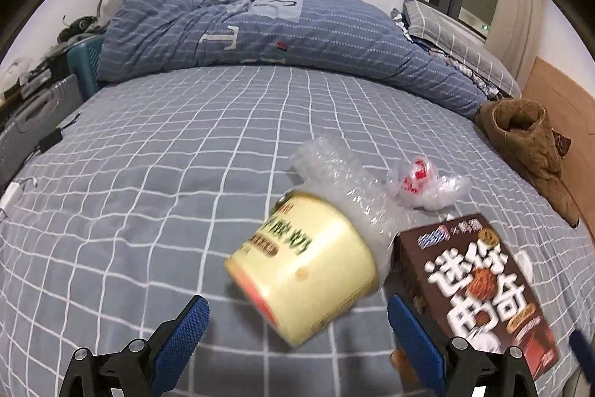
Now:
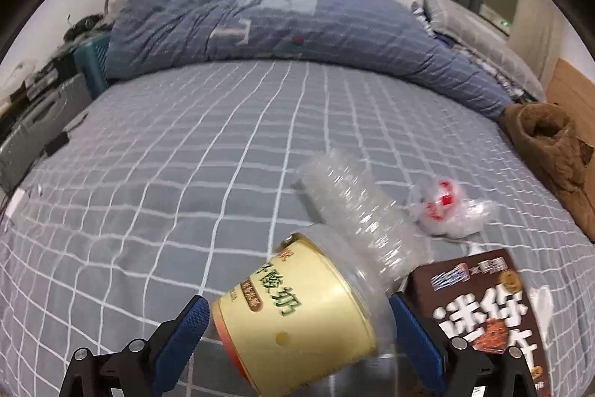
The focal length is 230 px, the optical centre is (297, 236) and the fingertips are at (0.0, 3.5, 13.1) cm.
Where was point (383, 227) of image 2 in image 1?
[367, 199]
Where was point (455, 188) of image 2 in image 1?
[428, 165]
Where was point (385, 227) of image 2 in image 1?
[368, 199]
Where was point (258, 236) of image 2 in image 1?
[255, 207]
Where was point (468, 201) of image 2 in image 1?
[441, 177]
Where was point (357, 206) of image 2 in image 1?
[343, 183]
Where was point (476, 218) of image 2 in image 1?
[449, 191]
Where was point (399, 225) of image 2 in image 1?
[382, 198]
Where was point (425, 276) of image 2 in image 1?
[410, 238]
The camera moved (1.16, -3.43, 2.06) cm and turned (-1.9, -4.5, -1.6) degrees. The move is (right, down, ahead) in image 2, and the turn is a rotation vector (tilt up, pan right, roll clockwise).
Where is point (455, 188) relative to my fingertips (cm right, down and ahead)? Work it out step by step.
Match in image 1: (428, 165)
Lens distortion: too large to triangulate
Estimated depth ≈ 17.6 cm
Right of the camera ≈ 14.9 cm
Down from the camera ≈ -4.5 cm
From the fingertips = (right, down, depth) - fingertips = (14.9, -4.5, 17.6) - (0.0, 3.5, 13.1) = (14.9, -8.0, 4.5) cm
Between the fingers? no
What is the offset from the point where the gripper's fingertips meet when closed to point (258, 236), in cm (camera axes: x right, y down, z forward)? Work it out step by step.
Match in image 1: (255, 207)
Lens distortion: small
Corrected for the turn = (255, 207) rotated by (1.9, 4.5, 1.6) degrees = (274, 199)
Disparity in y = 199 - 236 = -37 px
Pixels from centre = 199 - 236 = -37 px
Depth = (focal length * move down - pixels from centre * move ahead) / disparity = (230 * (-3.43) - (-37) * 2.06) / (-37) = (-788.9 - (-76.22)) / (-37) = -712.68 / (-37) = 19.3 cm
Right of the camera = (x - centre x) * depth / focal length = (258 - 297) * 19.3 / 230 = -3.3 cm
Down from the camera = (y - centre y) * depth / focal length = (236 - 236) * 19.3 / 230 = 0.0 cm
From the fingertips = (right, down, depth) - fingertips = (-3.3, 0.0, 19.3) - (0.0, 3.5, 13.1) = (-3.3, -3.5, 6.2) cm
Between the fingers? no
